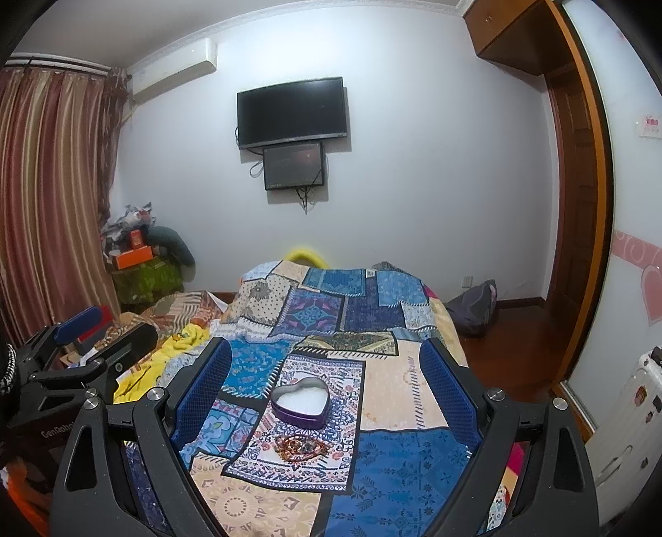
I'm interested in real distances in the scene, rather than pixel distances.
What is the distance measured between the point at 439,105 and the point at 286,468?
1960 mm

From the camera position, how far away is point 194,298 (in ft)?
4.140

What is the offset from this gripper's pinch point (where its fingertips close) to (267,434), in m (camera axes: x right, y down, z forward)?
(-0.087, 0.218, 0.210)

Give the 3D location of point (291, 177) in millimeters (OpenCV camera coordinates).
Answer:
(-199, -612, 1547)

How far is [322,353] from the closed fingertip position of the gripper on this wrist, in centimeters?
45.3

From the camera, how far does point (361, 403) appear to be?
41.2 centimetres

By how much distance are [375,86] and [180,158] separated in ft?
5.056

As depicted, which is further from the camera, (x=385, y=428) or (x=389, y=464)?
(x=385, y=428)

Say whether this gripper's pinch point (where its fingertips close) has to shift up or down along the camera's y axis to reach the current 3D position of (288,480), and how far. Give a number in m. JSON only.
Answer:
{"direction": "down", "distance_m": 0.232}

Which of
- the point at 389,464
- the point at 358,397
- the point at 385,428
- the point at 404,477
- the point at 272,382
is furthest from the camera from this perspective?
the point at 272,382

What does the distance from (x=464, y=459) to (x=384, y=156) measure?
1.636m

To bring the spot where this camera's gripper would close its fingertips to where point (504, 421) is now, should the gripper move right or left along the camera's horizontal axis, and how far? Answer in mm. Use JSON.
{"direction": "right", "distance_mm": 62}

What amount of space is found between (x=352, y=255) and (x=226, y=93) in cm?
154.6

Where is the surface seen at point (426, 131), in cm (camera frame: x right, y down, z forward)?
(69.0, -94.5, 141.5)

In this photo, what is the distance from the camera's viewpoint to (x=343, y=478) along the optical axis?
9.55 inches

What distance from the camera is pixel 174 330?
1040 millimetres

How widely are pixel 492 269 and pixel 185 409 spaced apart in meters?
2.090

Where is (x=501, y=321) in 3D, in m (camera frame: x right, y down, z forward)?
(1.357, 0.364, 1.577)

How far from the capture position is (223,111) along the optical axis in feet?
4.941

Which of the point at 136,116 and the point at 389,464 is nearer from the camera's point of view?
the point at 389,464

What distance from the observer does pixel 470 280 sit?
5.627 ft

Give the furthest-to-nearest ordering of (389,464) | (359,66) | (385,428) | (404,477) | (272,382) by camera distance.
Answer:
(359,66) > (272,382) > (385,428) > (389,464) > (404,477)

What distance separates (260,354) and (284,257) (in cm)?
126.7

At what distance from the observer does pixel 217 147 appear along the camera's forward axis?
5.249 ft

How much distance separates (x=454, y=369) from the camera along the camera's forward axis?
0.096 metres

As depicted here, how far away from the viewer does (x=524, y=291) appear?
1.682 metres
